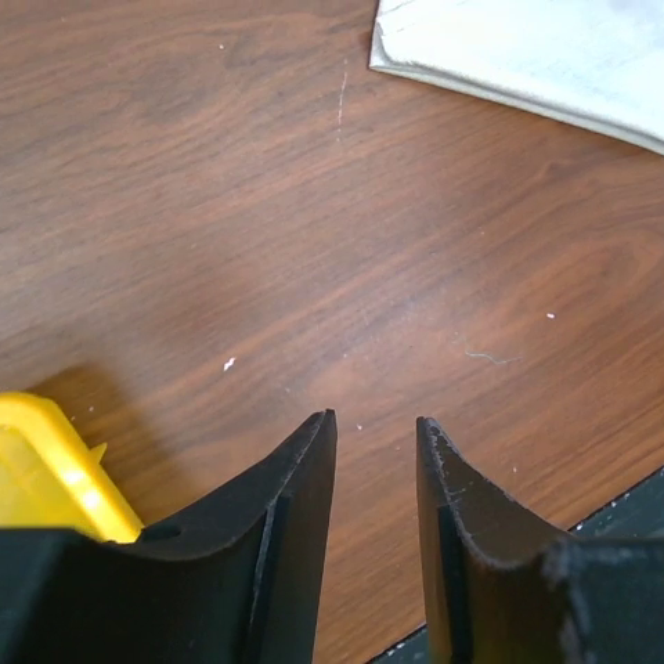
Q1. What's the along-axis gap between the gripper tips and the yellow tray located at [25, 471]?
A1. 51 mm

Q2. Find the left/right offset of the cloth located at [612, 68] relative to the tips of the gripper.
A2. Right: 148 mm

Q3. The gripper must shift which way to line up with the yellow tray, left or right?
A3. Left

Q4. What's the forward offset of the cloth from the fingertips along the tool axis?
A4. 288 mm

